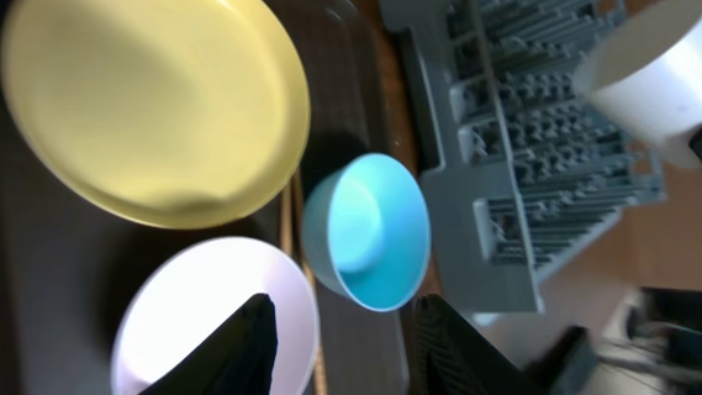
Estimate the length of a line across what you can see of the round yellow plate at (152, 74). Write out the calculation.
True span ≈ 18.6 cm
Edges: (4, 89), (306, 89)
Span in pixels = 306 - 4 = 302 px
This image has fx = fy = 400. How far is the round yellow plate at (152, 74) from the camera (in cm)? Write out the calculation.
Distance from the camera = focal length * true span / span in pixels = 400 * 18.6 / 302 = 24.6 cm
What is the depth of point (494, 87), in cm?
35.4
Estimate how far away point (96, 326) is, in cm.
22.8
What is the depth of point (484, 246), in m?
0.382
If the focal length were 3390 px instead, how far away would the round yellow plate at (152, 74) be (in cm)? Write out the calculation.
Distance from the camera = focal length * true span / span in pixels = 3390 * 18.6 / 302 = 208.8 cm
